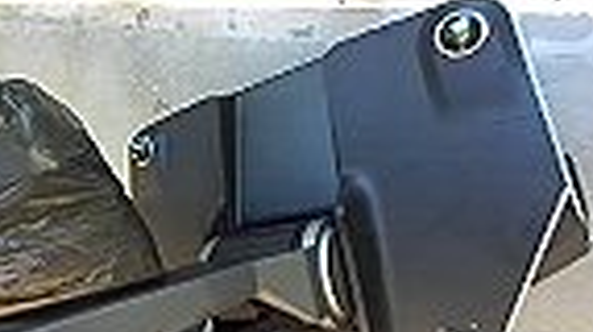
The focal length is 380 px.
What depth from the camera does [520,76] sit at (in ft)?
1.356

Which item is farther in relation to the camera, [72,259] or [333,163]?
[333,163]

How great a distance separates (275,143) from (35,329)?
17.92 inches

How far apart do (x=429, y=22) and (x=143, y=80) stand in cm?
89.4

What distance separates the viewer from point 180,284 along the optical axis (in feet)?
0.877

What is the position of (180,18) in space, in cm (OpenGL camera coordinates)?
(-32.7, 41.6, -103.9)

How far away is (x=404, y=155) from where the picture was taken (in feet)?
1.508

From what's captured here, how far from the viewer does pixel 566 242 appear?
40.3 centimetres

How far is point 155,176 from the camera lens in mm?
683

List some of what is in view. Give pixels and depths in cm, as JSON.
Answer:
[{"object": "bag", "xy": [22, 188], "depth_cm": 31.6}]

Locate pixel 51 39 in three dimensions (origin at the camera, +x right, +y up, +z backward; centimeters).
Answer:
(-91.1, 47.3, -134.7)

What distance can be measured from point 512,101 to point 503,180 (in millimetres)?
86

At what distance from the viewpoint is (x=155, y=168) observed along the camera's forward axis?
0.684 m

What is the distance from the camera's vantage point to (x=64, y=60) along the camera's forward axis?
1.304 meters

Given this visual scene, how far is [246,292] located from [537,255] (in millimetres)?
286

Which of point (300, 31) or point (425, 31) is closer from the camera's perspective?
point (425, 31)

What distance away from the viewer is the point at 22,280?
30.2cm

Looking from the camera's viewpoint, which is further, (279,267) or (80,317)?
(279,267)
